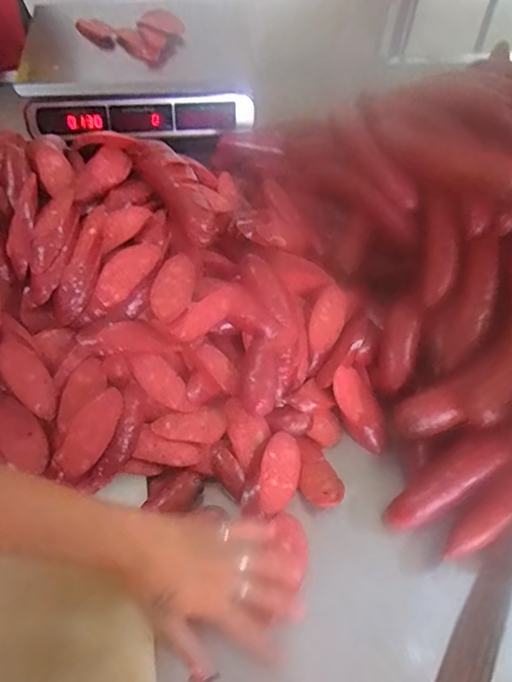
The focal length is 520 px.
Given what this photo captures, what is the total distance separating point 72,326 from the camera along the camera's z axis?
1.660 ft

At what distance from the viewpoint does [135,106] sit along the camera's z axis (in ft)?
2.729

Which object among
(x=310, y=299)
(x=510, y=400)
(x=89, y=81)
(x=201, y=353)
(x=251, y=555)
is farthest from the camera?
(x=89, y=81)

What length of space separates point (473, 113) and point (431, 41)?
62.04 inches

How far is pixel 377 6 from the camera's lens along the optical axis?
206.4 cm

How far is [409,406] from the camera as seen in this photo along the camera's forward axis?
1.706 feet

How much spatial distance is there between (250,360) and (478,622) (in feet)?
0.968

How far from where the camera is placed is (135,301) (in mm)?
526

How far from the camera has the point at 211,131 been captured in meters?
0.865

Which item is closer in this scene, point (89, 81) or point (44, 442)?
point (44, 442)

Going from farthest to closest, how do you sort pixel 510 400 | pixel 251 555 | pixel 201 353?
pixel 201 353, pixel 510 400, pixel 251 555

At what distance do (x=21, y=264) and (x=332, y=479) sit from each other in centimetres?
36.3

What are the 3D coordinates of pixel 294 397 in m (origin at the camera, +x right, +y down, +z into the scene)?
(0.039, 0.058, 0.536)

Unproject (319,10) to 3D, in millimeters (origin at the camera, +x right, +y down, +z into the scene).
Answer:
(242, -1272, 2158)

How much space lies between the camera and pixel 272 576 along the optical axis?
429 millimetres

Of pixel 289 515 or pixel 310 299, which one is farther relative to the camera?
pixel 310 299

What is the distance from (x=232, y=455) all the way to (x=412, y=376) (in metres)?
0.201

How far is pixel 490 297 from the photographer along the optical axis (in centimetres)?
55.7

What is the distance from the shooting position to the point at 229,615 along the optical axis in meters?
0.408

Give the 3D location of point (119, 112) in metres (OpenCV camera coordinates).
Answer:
(-0.214, -0.354, 0.837)

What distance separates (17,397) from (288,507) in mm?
274

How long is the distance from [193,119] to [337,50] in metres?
1.654

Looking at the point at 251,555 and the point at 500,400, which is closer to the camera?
the point at 251,555
